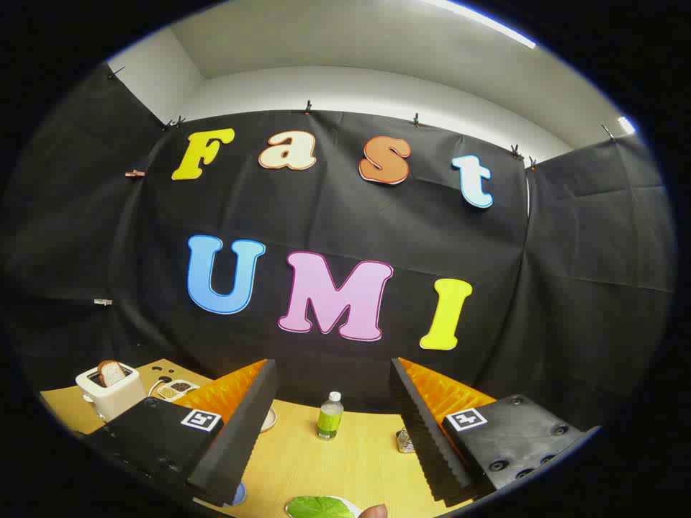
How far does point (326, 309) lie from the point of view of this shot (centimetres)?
73.8
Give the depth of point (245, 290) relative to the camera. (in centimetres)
75.5
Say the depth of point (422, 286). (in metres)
0.742
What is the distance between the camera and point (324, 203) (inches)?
30.3
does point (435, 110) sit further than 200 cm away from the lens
Nope
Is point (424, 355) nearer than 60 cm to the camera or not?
Nope
